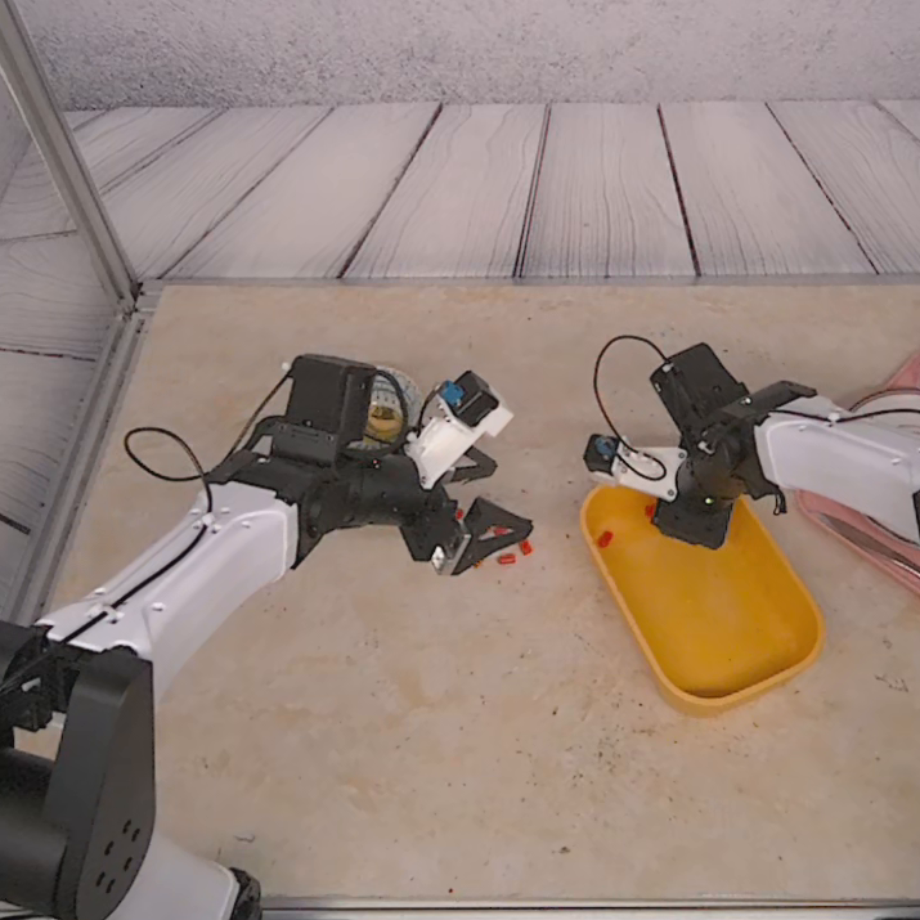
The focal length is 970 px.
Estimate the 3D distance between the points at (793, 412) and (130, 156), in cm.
82.0
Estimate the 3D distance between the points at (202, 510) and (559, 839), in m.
0.448
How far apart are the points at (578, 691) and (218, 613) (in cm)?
43.9
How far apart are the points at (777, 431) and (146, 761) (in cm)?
46.5
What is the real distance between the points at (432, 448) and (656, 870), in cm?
39.5
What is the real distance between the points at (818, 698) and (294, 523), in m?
0.533
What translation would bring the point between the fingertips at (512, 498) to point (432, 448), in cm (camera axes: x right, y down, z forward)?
-6.2, -5.1, -7.7
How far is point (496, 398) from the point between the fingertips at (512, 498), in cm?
12.1
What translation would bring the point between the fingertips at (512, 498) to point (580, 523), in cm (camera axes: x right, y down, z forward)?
6.4, 3.9, 9.9
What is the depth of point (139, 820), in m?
0.472
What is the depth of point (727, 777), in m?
0.850
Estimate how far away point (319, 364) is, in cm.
71.0
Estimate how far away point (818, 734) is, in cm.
87.4
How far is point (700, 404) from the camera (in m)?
0.817
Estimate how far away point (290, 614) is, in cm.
94.9
